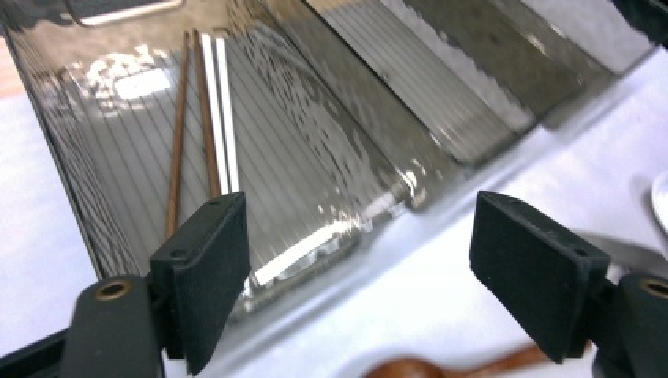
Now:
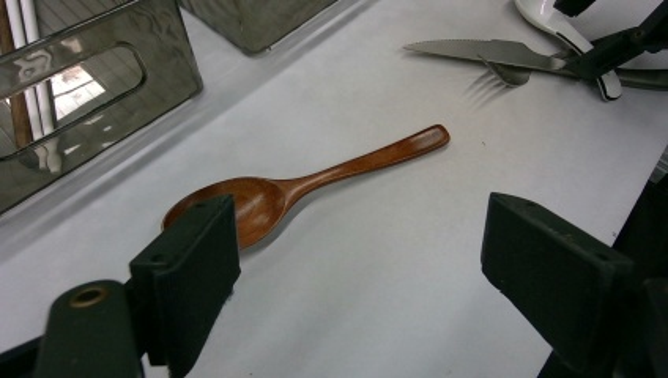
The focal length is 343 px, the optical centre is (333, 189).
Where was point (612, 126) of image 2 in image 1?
out of view
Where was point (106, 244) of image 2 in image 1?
out of view
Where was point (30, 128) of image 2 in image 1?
hidden
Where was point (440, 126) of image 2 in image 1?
hidden
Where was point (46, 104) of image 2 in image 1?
hidden
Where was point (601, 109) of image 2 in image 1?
out of view
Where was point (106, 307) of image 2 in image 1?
on the gripper
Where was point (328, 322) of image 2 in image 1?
out of view
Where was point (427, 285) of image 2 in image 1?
out of view
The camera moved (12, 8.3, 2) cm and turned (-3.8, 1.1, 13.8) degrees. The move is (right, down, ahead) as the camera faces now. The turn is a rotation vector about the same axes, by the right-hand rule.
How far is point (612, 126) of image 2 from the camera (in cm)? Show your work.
Same point in image 1: out of view, so can't triangulate
Estimated depth ≈ 25.2 cm
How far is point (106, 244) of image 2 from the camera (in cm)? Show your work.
Same point in image 1: out of view, so can't triangulate
Estimated depth ≈ 18.5 cm
